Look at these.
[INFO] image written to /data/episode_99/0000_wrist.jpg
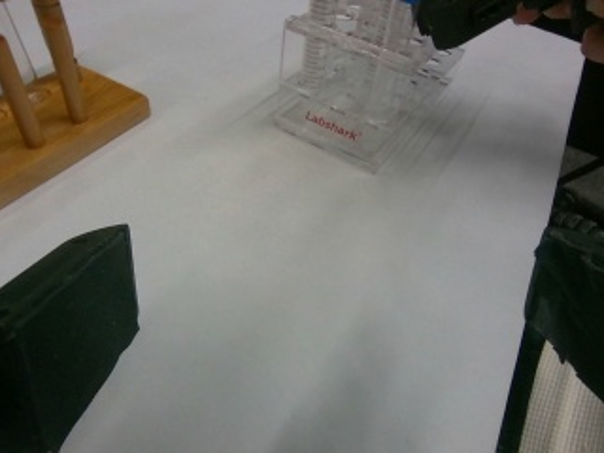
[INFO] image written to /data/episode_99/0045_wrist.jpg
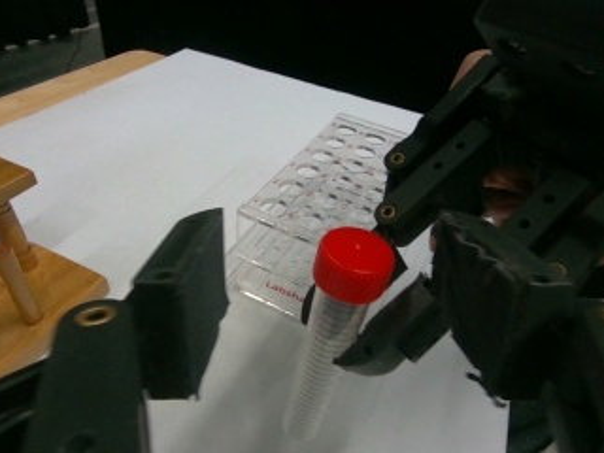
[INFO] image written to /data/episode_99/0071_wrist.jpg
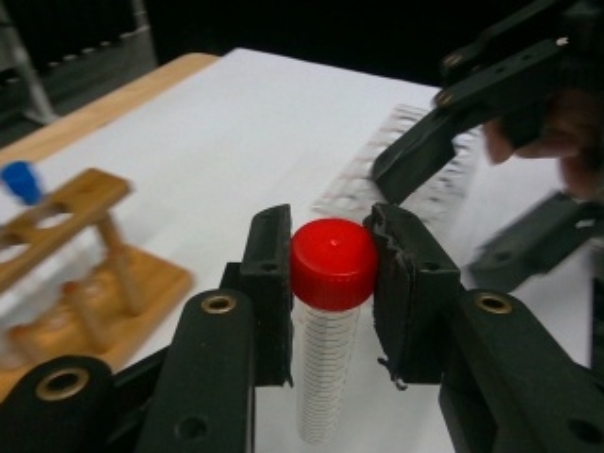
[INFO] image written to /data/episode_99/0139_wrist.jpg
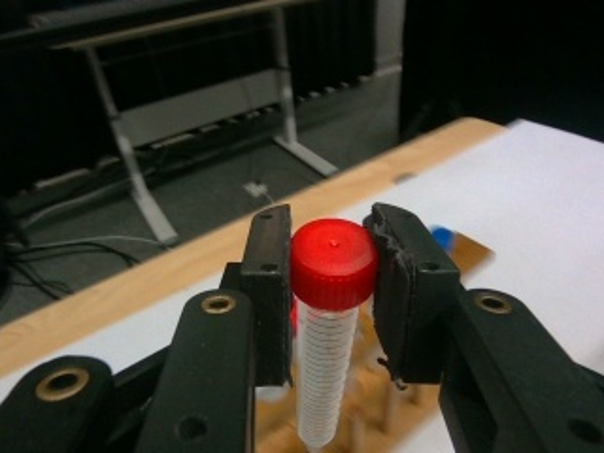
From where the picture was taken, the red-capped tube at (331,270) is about 9.3 cm away.
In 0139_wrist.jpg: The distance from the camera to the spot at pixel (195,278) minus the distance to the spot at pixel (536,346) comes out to 40.8 cm.
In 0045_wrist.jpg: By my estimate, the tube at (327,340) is 12.9 cm from the camera.
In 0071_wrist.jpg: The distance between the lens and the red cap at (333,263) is 9.5 cm.
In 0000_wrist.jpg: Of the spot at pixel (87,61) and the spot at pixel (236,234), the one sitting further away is the spot at pixel (87,61).
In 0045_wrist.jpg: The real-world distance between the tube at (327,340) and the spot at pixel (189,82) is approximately 48.9 cm.
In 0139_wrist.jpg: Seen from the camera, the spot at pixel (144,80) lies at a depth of 174.0 cm.
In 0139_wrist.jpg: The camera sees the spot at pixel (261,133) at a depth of 221.2 cm.
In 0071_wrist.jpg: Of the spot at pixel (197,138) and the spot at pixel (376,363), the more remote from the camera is the spot at pixel (197,138).
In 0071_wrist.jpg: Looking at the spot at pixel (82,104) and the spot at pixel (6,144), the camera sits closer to the spot at pixel (6,144).
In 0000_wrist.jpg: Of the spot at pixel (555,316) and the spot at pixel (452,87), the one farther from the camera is the spot at pixel (452,87).
